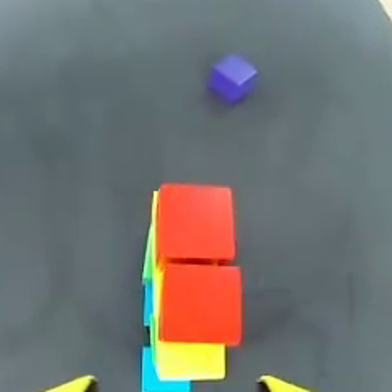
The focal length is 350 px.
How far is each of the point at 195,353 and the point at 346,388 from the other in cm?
16.8

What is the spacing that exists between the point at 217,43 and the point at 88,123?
0.546ft

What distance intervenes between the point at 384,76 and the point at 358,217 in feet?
0.736

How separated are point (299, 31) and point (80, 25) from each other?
0.256 meters

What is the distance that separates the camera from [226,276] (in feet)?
0.424

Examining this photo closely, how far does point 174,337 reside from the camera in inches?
4.61

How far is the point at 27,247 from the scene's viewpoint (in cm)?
23.7

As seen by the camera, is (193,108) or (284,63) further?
(284,63)

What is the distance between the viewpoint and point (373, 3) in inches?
18.40

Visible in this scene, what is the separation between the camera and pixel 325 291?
25.5cm

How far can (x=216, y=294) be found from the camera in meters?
0.126

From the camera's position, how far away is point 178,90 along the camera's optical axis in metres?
0.314

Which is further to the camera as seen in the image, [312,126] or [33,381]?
[312,126]

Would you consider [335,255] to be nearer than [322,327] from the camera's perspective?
No

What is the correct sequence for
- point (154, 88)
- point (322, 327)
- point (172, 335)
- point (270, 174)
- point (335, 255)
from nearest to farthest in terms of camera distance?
point (172, 335)
point (322, 327)
point (335, 255)
point (270, 174)
point (154, 88)

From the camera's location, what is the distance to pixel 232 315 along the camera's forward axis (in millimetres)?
123

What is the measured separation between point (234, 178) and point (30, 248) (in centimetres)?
17.0

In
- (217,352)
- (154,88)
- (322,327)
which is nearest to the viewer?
(217,352)

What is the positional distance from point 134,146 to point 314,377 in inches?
9.24

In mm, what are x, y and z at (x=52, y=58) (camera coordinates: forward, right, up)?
(316, -143, 148)

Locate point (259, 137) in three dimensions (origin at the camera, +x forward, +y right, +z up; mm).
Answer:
(304, 56, 53)

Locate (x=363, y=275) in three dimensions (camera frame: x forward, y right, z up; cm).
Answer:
(26.6, 14.4, -6.3)

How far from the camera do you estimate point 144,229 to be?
255mm
